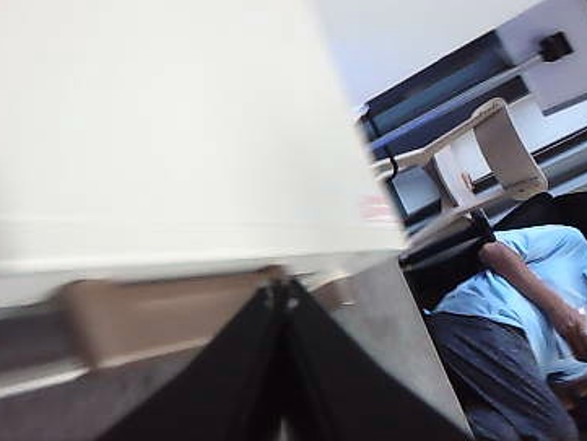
the beige door handle at column 161, row 314 camera range = 24.1cm
the surface at column 339, row 388 camera range = 9.2cm
the surface at column 30, row 67 camera range = 21.9cm
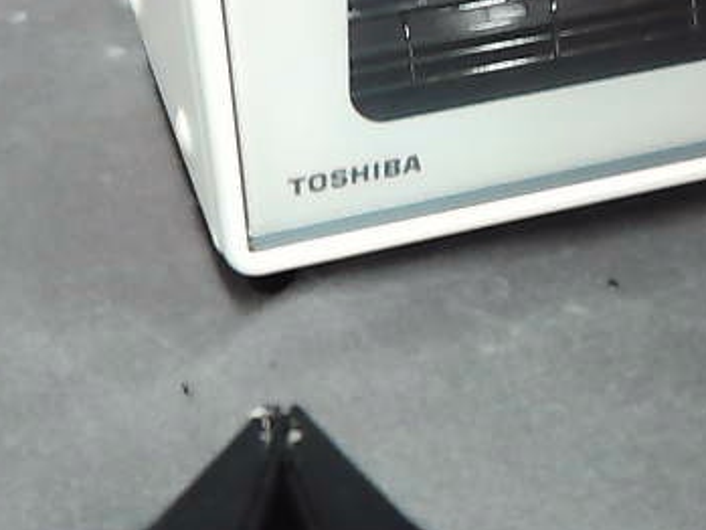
the surface at column 278, row 65 camera range = 23.6cm
the surface at column 676, row 142 camera range = 29.8cm
the surface at column 23, row 282 camera range = 31.3cm
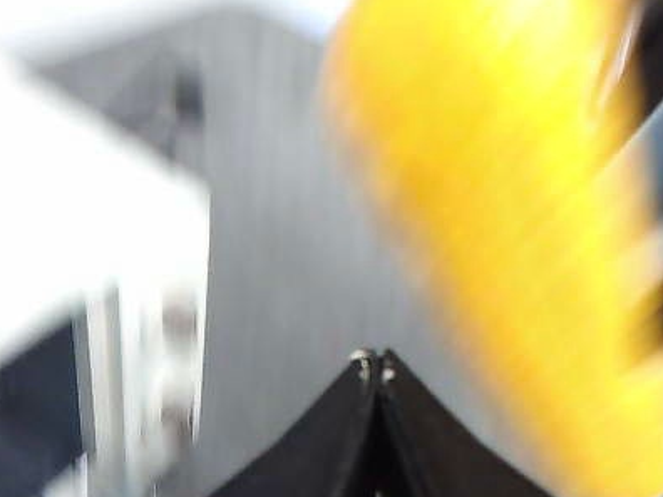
the surface at column 72, row 117 camera range = 45.7cm
the blurred corn at column 514, row 204 camera range = 12.7cm
the surface at column 588, row 74 camera range = 11.9cm
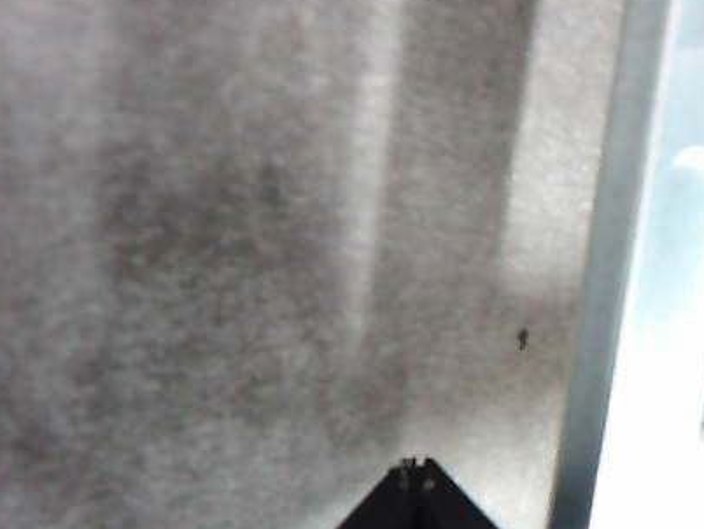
the surface at column 170, row 508 camera range = 10.5cm
the surface at column 475, row 44 camera range = 12.5cm
the door at column 668, row 342 camera range = 12.5cm
